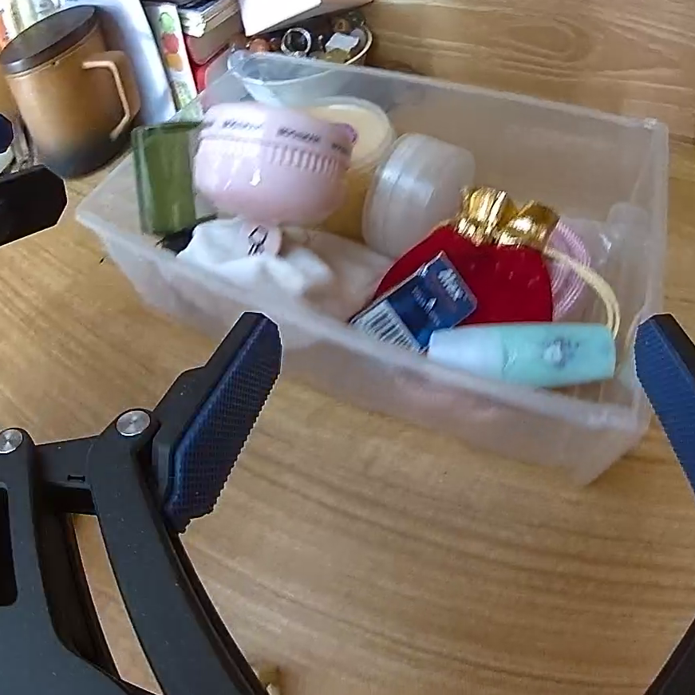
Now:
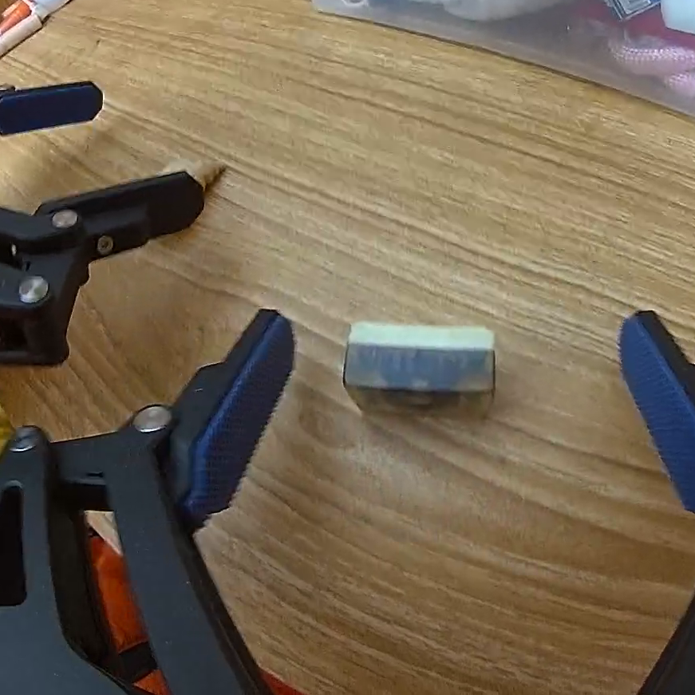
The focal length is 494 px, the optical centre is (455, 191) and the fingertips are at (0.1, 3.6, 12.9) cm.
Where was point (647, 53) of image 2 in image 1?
[420, 394]
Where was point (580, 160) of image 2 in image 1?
[354, 504]
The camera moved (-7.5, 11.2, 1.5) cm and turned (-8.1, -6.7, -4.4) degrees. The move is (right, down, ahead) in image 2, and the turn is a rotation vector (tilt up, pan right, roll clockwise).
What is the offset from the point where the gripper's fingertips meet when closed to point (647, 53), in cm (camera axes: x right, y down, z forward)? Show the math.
Same point in image 1: (420, 394)
Lens distortion: too large to triangulate
Depth by eye ≈ 17.9 cm
Right of the camera ≈ 7.6 cm
Down from the camera ≈ -5.5 cm
From the fingertips = (right, down, depth) − fingertips = (7.6, -5.5, 17.9) − (0.1, 3.6, 12.9) = (7.5, -9.1, 5.0) cm
Would closing now pinch that exact spot? no
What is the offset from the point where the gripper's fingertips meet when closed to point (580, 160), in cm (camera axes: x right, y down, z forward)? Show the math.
Same point in image 1: (354, 504)
Lens distortion: too large to triangulate
Depth by eye ≈ 17.7 cm
Right of the camera = (x − centre x) × depth ÷ focal length = (580 − 455) × 17.7 ÷ 494 = 4.5 cm
Down from the camera = (y − centre y) × depth ÷ focal length = (160 − 191) × 17.7 ÷ 494 = -1.1 cm
From the fingertips = (right, down, depth) − fingertips = (4.5, -1.1, 17.7) − (0.1, 3.6, 12.9) = (4.4, -4.7, 4.8) cm
Would closing now pinch that exact spot? no
